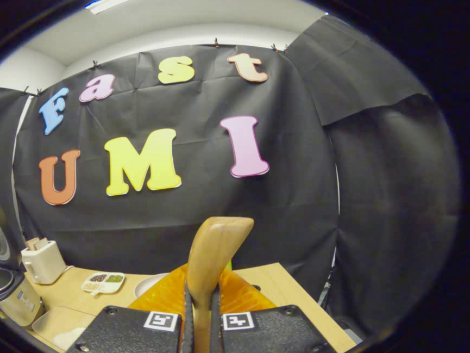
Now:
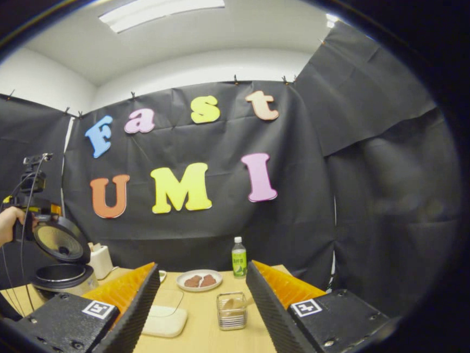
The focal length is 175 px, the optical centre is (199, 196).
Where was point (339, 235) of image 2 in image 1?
[344, 222]
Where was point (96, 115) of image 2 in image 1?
[53, 89]
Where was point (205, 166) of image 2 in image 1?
[172, 132]
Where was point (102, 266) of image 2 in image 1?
[47, 267]
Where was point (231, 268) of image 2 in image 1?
hidden
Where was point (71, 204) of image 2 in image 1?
[21, 191]
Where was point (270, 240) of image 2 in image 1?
[260, 229]
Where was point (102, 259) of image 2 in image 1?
[48, 258]
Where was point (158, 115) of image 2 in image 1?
[119, 78]
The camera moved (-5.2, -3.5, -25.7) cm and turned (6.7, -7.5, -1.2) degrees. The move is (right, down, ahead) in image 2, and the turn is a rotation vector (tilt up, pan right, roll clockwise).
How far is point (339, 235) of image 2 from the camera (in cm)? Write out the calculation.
In image 1: (344, 222)
Lens distortion: too large to triangulate
Depth ~ 79.5 cm
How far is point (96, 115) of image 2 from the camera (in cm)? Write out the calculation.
In image 1: (53, 89)
Lens distortion: too large to triangulate
Depth ~ 114.5 cm
